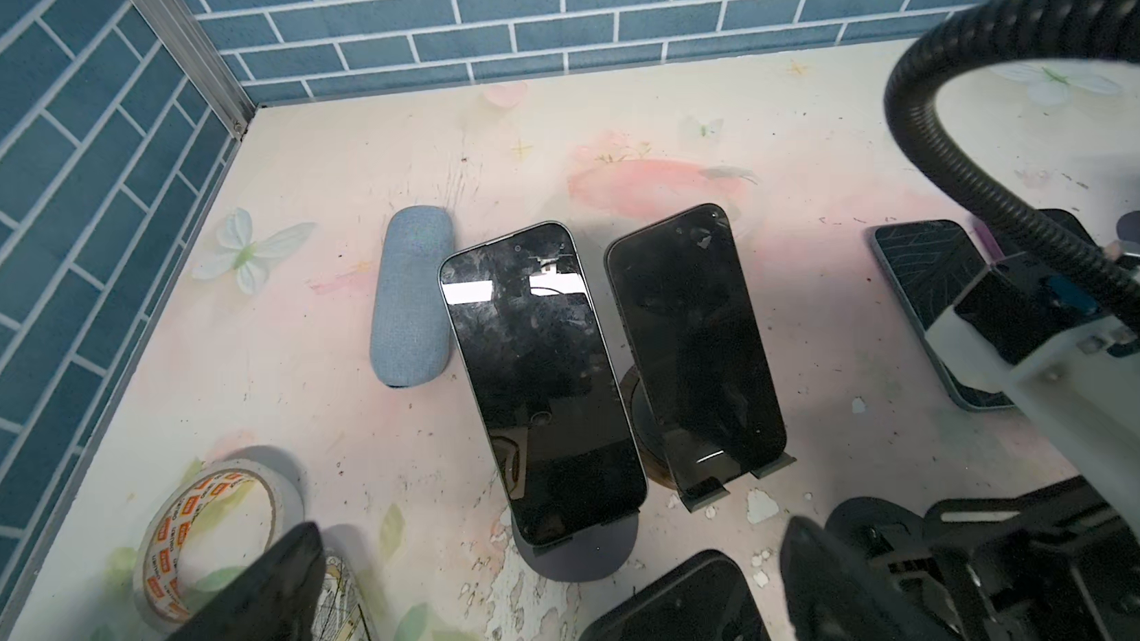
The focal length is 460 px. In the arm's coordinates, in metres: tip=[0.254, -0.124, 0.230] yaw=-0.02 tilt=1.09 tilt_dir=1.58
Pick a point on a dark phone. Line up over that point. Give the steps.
Dark phone: pixel (531, 346)
Spot straight below the gripper: (565, 597)
Error right in the image ~ -0.012 m
Error up in the image ~ 0.094 m
Image right, in the arm's axes = (cos(yaw), sin(yaw)) = (cos(-0.02), sin(-0.02)) = (1.000, -0.020)
Image up, in the arm's axes = (-sin(yaw), cos(yaw)) = (0.020, 1.000)
Move = error right * image right + error up * image up = -0.012 * (1.000, -0.020) + 0.094 * (0.020, 1.000) = (-0.010, 0.094) m
Target = tip + move = (0.254, -0.124) + (-0.010, 0.094) = (0.244, -0.030) m
Distance to move = sqrt((-0.010)**2 + 0.094**2) = 0.095 m
Lined up to begin with (within 0.02 m)? 0.095 >= 0.02, so no
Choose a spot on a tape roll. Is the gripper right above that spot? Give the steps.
Tape roll: pixel (156, 578)
Spot straight below the gripper: (565, 597)
Error right in the image ~ -0.257 m
Error up in the image ~ 0.012 m
Image right, in the arm's axes = (cos(yaw), sin(yaw)) = (cos(-0.02), sin(-0.02)) = (1.000, -0.020)
Image up, in the arm's axes = (-sin(yaw), cos(yaw)) = (0.020, 1.000)
Move = error right * image right + error up * image up = -0.257 * (1.000, -0.020) + 0.012 * (0.020, 1.000) = (-0.257, 0.017) m
Target = tip + move = (0.254, -0.124) + (-0.257, 0.017) = (-0.003, -0.107) m
Distance to move = sqrt((-0.257)**2 + 0.017**2) = 0.258 m
Lined up (within 0.02 m)? 0.258 >= 0.02, so no
